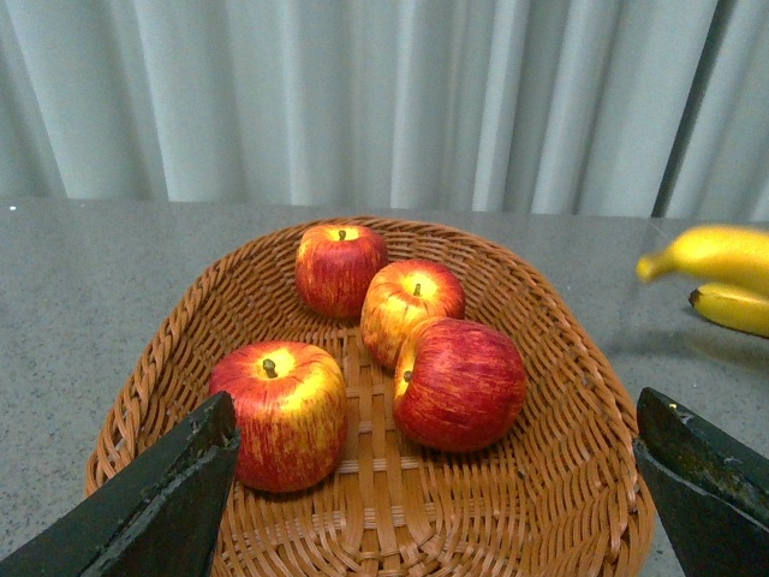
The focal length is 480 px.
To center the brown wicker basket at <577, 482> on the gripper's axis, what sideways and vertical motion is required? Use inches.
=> 3.1 to the right, then 4.3 down
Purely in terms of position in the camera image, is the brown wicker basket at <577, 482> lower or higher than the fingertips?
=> lower
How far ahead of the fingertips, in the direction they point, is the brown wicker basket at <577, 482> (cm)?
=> 6.6
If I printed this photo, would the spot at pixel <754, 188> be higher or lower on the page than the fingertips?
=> higher
